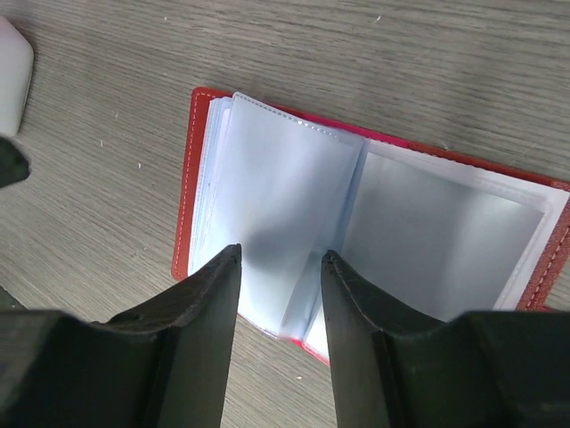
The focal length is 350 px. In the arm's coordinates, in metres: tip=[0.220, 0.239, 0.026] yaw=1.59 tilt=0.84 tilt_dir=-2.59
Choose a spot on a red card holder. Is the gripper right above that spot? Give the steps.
Red card holder: pixel (553, 259)
Spot straight below the gripper: (279, 255)
Offset right in the picture ≈ 0.096 m
Offset up in the picture ≈ 0.010 m
Picture right, in the arm's axes = (cos(yaw), sin(yaw)) = (cos(1.59), sin(1.59)) = (-0.019, 1.000)
Picture up, in the arm's axes = (-sin(yaw), cos(yaw)) = (-1.000, -0.019)
Move = offset right × picture right + offset up × picture up = 0.096 × (-0.019, 1.000) + 0.010 × (-1.000, -0.019) = (-0.012, 0.096) m
Goal = tip + move = (0.220, 0.239) + (-0.012, 0.096) = (0.208, 0.335) m
Distance to move = √((-0.012)² + 0.096²) = 0.097 m
Lined up (within 0.02 m)? 0.097 ≥ 0.02, so no
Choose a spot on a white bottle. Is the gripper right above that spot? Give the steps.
White bottle: pixel (16, 53)
Spot straight below the gripper: (279, 255)
Offset right in the picture ≈ -0.188 m
Offset up in the picture ≈ 0.104 m
Picture right, in the arm's axes = (cos(yaw), sin(yaw)) = (cos(1.59), sin(1.59)) = (-0.019, 1.000)
Picture up, in the arm's axes = (-sin(yaw), cos(yaw)) = (-1.000, -0.019)
Move = offset right × picture right + offset up × picture up = -0.188 × (-0.019, 1.000) + 0.104 × (-1.000, -0.019) = (-0.100, -0.190) m
Goal = tip + move = (0.220, 0.239) + (-0.100, -0.190) = (0.120, 0.049) m
Distance to move = √((-0.100)² + (-0.190)²) = 0.215 m
Lined up (within 0.02 m)? 0.215 ≥ 0.02, so no
